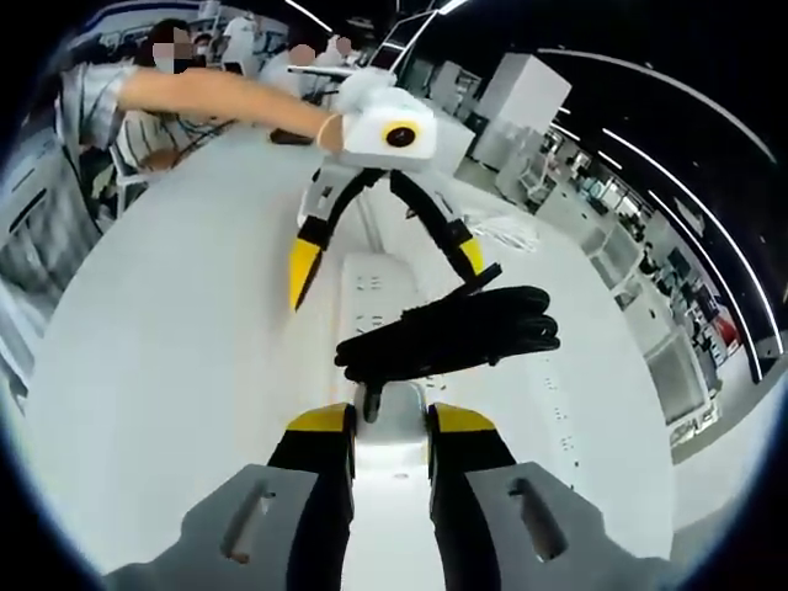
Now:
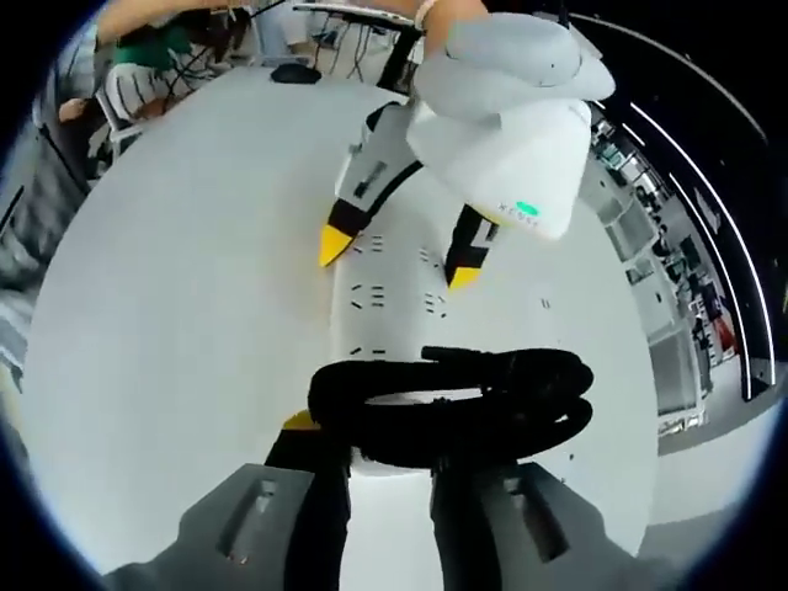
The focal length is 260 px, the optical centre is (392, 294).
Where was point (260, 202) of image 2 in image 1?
[272, 250]
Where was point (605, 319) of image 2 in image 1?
[594, 338]
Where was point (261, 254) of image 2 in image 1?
[276, 293]
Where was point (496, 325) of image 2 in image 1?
hidden
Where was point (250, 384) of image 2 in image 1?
[269, 401]
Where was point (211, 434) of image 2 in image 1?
[229, 445]
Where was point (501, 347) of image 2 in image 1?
[493, 368]
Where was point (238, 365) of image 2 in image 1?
[257, 384]
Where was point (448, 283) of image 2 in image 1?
moved
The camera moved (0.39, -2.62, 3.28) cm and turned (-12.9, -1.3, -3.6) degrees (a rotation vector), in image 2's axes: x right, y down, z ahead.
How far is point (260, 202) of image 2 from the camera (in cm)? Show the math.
Match in image 1: (272, 250)
Lens distortion: too large to triangulate
Estimated depth ≈ 21.2 cm
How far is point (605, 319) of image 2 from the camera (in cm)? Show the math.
Match in image 1: (594, 338)
Lens distortion: too large to triangulate
Estimated depth ≈ 38.8 cm
